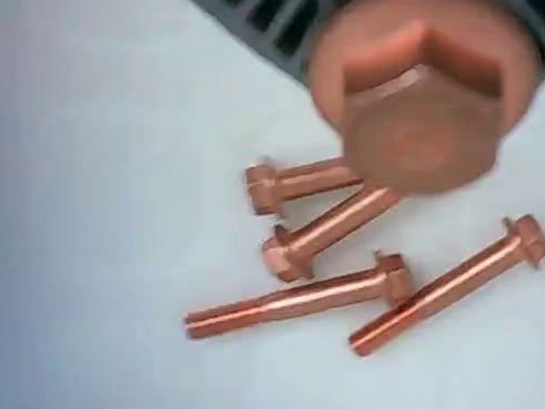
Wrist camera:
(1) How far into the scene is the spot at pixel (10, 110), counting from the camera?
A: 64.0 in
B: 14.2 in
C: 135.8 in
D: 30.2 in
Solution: B
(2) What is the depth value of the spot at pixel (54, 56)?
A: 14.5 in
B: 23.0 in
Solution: A
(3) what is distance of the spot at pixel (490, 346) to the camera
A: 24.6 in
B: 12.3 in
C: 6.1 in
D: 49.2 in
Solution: B
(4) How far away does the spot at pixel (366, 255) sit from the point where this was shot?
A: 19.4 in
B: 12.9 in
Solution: B
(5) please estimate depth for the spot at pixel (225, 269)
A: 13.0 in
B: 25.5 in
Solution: A
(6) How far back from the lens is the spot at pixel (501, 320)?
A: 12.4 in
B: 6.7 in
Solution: A
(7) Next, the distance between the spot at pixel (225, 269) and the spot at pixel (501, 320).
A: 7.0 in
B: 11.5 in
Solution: A
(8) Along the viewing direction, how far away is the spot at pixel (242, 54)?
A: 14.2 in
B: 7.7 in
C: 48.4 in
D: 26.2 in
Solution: A
